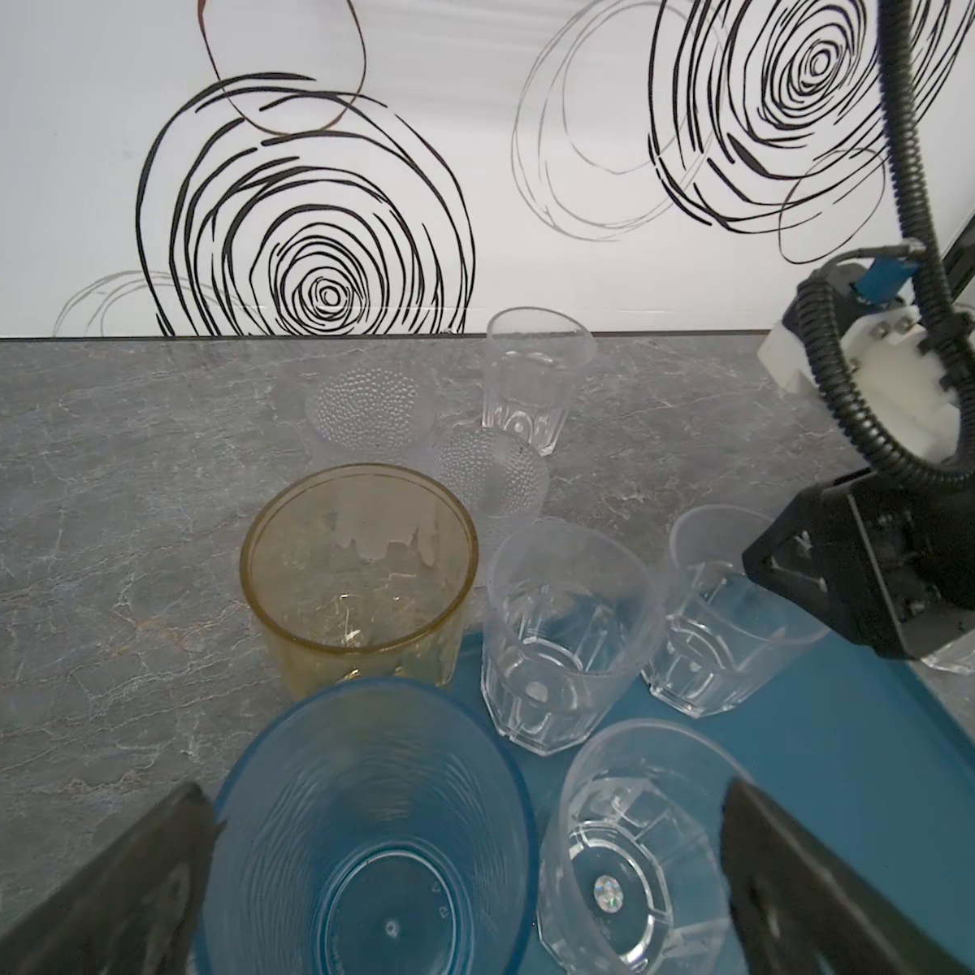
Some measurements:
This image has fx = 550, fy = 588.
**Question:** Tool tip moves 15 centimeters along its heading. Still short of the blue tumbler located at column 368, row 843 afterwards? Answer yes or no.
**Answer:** no

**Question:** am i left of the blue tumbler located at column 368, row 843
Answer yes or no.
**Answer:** no

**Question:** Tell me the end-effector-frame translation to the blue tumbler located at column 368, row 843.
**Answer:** 4.4 centimeters left, then 16.1 centimeters down, then 9.8 centimeters forward

